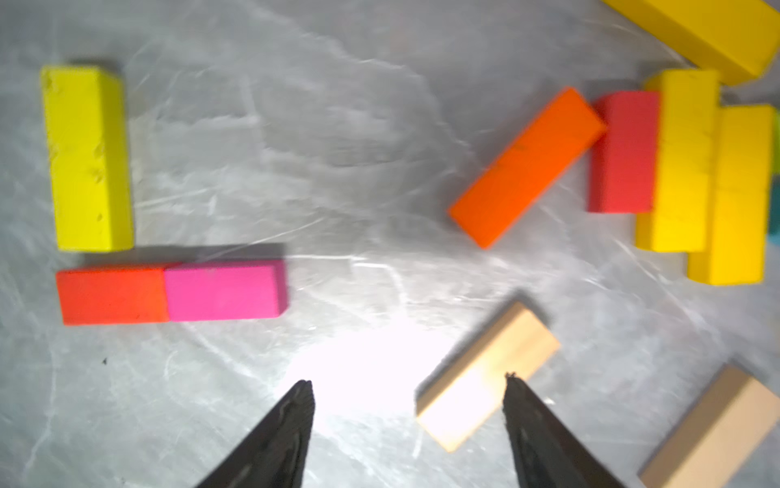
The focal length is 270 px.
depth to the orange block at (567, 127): 14.4 cm
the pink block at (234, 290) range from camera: 15.0 cm
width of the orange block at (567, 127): 2.9 cm
